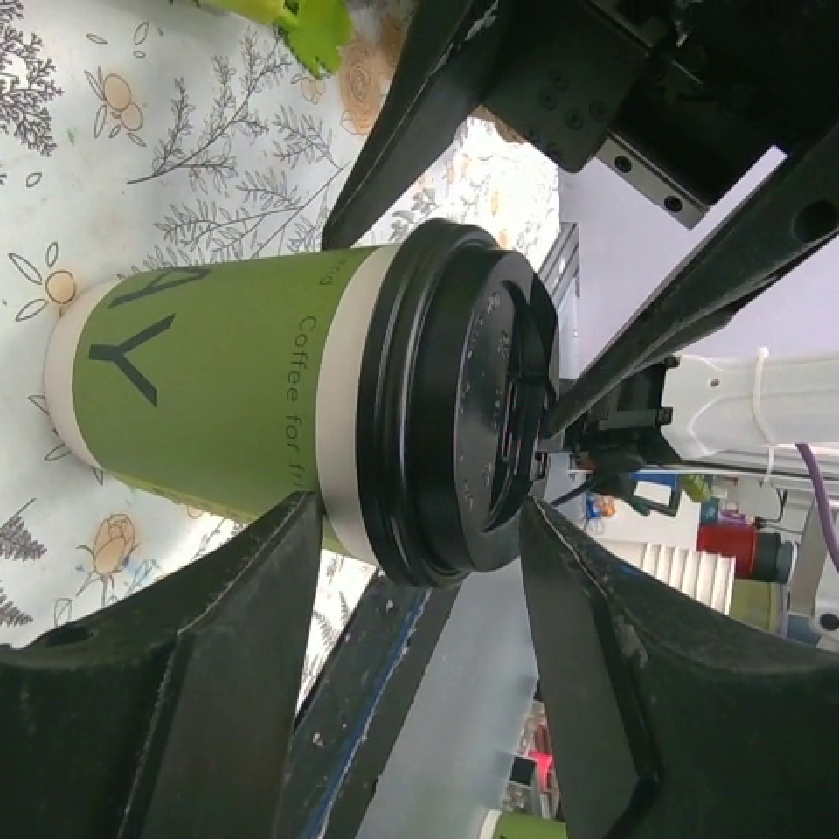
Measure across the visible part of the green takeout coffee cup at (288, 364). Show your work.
Actual size ~ 13.2 cm
Edges: (70, 307), (537, 430)
Apparent size = sqrt((537 - 70)**2 + (430 - 307)**2) = 483 px
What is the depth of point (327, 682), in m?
0.360
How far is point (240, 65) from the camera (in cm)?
24.7
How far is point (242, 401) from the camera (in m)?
0.151
